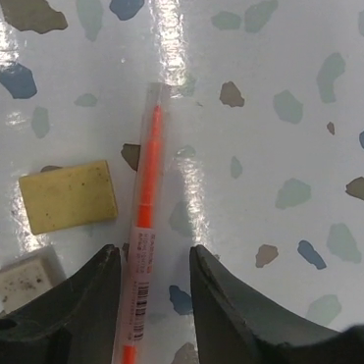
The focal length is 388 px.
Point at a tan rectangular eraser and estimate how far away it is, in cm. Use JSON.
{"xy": [70, 196], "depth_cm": 14.0}
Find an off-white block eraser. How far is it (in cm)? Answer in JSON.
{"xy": [27, 276], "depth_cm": 14.5}
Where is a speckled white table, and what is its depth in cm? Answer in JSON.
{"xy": [326, 113], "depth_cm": 15.5}
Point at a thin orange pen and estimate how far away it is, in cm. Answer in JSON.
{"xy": [149, 171], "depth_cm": 15.1}
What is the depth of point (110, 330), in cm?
11.6
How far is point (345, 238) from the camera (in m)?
0.164
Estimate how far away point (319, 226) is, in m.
0.162
